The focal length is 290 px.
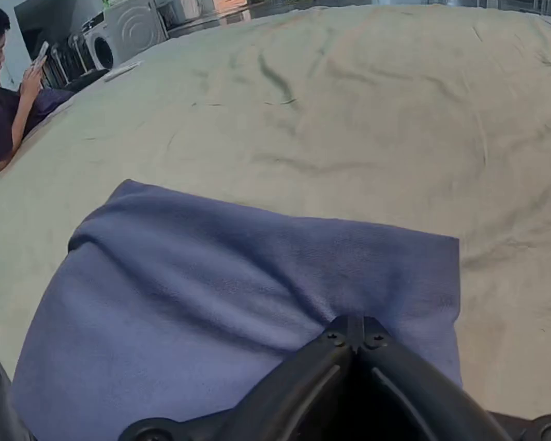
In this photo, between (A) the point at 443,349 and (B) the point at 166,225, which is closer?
(A) the point at 443,349

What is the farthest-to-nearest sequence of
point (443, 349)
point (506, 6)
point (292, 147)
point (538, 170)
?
point (506, 6) → point (292, 147) → point (538, 170) → point (443, 349)

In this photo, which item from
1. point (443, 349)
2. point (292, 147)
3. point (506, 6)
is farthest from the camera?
point (506, 6)

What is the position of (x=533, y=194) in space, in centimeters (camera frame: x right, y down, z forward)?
(17.4, -1.5, 14.7)

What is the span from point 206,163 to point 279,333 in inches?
7.73

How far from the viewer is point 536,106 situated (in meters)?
0.21

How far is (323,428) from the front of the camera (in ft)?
0.22

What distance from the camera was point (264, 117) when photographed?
0.31 m

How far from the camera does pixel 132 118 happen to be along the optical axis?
0.44 meters

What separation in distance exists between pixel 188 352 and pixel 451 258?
0.12m

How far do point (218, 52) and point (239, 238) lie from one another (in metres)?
0.64

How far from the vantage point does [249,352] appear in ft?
0.39

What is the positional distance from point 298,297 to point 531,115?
0.939 ft

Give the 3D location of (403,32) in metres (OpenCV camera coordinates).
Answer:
(0.226, -0.360, 0.444)

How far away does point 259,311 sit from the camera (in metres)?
0.12

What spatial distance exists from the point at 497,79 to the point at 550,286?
0.29m

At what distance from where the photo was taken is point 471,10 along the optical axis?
1.812ft

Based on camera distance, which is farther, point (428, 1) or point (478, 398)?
point (428, 1)

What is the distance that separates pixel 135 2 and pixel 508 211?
311.1 cm

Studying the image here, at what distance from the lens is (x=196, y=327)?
0.403 ft

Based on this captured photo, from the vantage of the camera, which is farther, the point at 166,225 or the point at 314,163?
the point at 314,163

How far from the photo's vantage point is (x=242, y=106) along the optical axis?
33.9cm

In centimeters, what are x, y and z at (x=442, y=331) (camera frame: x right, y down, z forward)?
(6.0, 4.4, 9.4)
